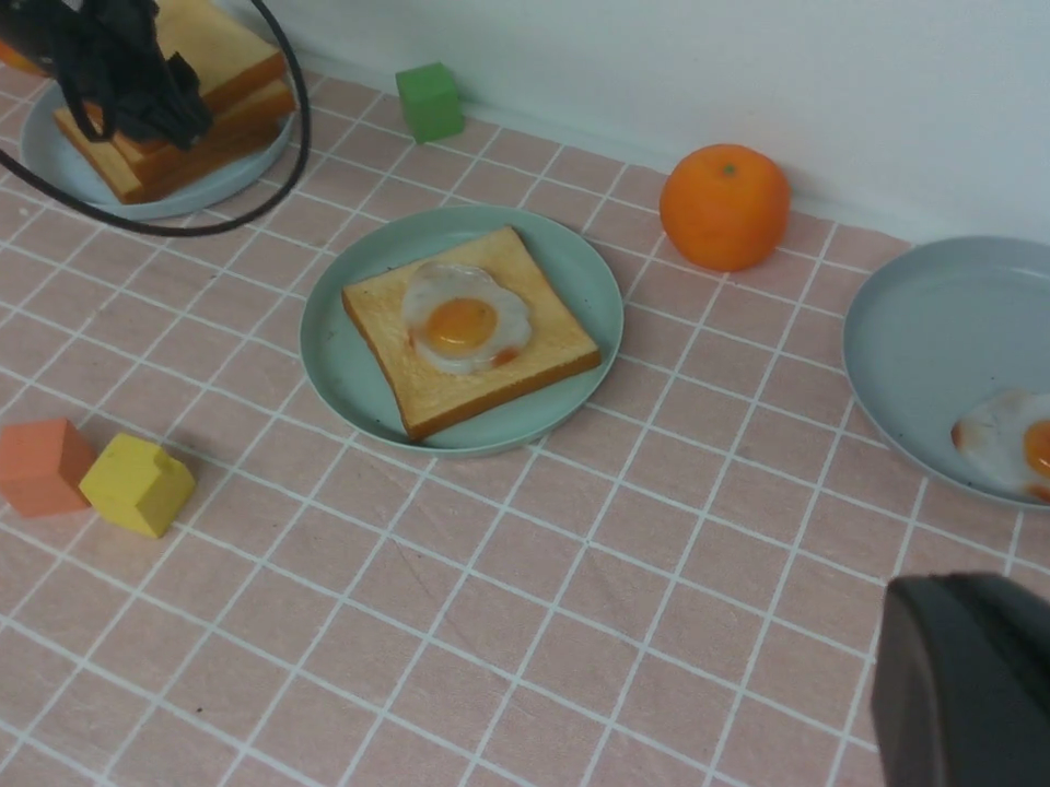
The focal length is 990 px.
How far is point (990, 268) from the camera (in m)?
0.593
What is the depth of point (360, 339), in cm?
58.6
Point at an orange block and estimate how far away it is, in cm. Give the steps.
Position in the image: (45, 457)
Edges: (37, 422), (49, 514)
Apparent size = √((49 − 37)² + (514 − 422)²) = 93 px
Physical size ≈ 4.8 cm
Depth = focal length × physical size / apparent size = 990 × 4.8 / 93 = 51.1 cm
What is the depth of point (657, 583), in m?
0.490
